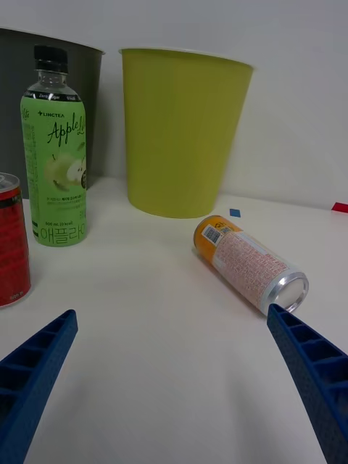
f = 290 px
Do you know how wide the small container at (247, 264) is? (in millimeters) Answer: Roughly 53 millimeters.
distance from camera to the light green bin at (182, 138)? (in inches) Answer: Close to 15.7 inches.
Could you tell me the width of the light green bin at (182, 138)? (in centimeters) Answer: 17.0 centimeters wide.
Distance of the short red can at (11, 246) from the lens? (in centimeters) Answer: I'd estimate 22.1 centimeters.
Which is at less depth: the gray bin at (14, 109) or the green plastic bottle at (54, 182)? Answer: The green plastic bottle is the nearer one.
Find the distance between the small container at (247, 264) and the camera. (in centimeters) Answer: Somewhere near 27.4 centimeters.
